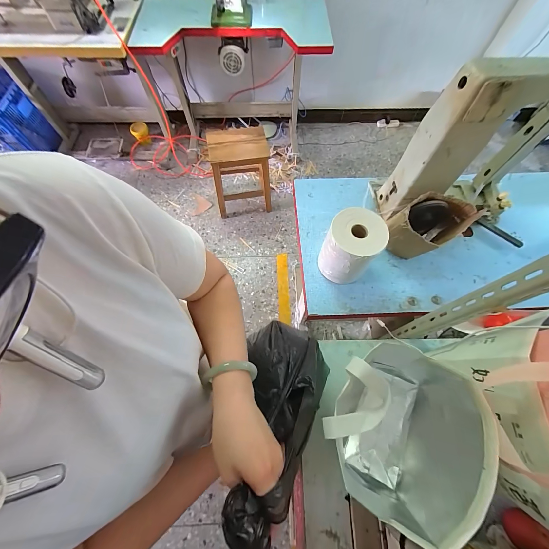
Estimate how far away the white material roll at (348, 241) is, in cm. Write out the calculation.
Endpoints: (377, 214), (322, 275)
True size: about 21.4 cm
Size in the image = sqrt((377 - 322)^2 + (275 - 214)^2) = 82 px
Focal length: about 250 px
Depth = focal length * true size / size in the image = 250 * 21.4 / 82 = 65.2 cm
